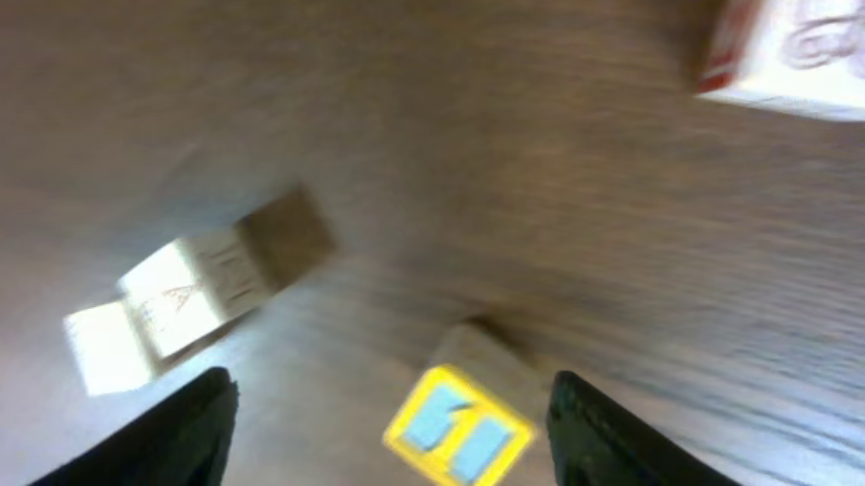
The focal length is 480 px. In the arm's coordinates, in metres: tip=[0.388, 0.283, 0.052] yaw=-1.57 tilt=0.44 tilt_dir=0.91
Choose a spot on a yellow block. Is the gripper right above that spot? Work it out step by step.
Yellow block: at (459, 435)
Going straight down, the gripper lands at: (455, 301)
Error right in the image ≈ 0.009 m
Error up in the image ≈ -0.026 m
Image right, in the arm's axes = (cos(yaw), sin(yaw)) = (cos(-1.57), sin(-1.57)) = (0.001, -1.000)
Image up, in the arm's axes = (-sin(yaw), cos(yaw)) = (1.000, 0.001)
Move = error right * image right + error up * image up = 0.009 * (0.001, -1.000) + (-0.026) * (1.000, 0.001) = (-0.026, -0.009) m
New position = tip + move = (0.388, 0.283) + (-0.026, -0.009) = (0.362, 0.274) m
Length of the move = sqrt((-0.026)^2 + (-0.009)^2) = 0.028 m
Lined up (within 0.02 m)? 0.028 >= 0.02, so no
